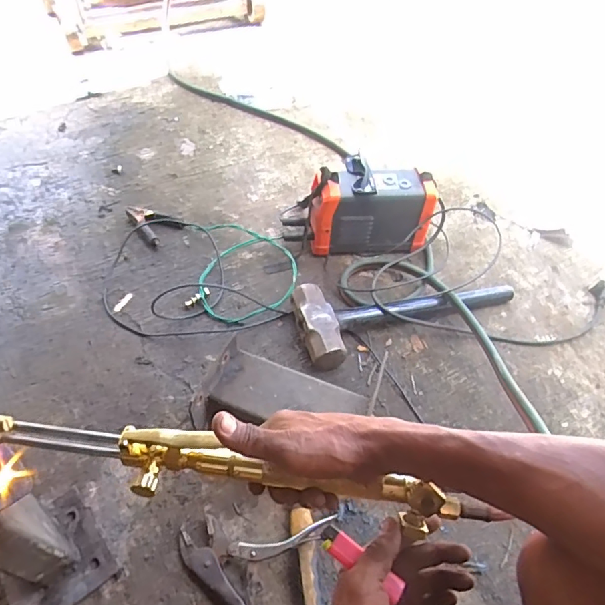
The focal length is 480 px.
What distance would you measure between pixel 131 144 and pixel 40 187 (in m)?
0.254

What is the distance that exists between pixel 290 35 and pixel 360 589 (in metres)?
1.615

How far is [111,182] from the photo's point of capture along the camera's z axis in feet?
3.785

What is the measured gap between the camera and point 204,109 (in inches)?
53.15

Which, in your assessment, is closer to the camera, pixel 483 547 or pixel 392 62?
pixel 483 547

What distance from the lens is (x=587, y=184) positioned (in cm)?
93.6

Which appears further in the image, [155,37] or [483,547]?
[155,37]

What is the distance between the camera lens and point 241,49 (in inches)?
60.11

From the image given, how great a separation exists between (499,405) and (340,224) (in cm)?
44.2

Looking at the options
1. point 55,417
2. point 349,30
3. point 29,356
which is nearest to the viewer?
point 55,417

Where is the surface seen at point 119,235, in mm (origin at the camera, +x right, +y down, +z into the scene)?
(-398, -146, 1044)

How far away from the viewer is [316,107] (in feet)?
4.558

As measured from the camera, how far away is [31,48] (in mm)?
1534

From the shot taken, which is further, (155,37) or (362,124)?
(155,37)

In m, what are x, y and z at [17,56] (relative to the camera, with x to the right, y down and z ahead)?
(-0.895, -0.772, 1.509)

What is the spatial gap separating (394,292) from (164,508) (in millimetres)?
565

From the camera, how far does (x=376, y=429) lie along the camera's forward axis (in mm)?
361

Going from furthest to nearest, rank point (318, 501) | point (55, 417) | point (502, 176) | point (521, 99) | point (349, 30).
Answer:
1. point (349, 30)
2. point (502, 176)
3. point (521, 99)
4. point (55, 417)
5. point (318, 501)

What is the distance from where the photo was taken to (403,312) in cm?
88.3

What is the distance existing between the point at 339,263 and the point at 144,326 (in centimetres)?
40.8

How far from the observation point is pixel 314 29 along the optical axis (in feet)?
5.080

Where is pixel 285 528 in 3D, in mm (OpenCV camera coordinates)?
(-24, 317, 676)

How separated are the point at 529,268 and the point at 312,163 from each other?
57.3 centimetres
